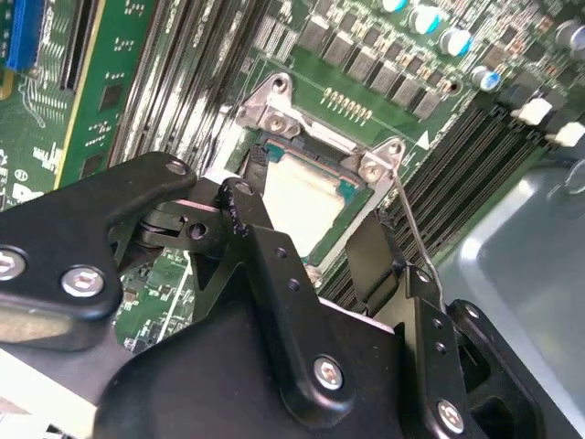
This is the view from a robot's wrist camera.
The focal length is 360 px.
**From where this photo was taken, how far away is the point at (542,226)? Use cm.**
approximately 15.5 centimeters

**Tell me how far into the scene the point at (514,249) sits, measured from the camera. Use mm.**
approximately 163 millimeters

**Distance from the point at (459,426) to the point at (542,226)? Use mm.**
approximately 124 millimeters

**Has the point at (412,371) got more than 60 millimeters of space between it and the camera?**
yes

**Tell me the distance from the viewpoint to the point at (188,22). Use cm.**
approximately 12.5 centimeters

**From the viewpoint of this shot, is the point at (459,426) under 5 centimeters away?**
no

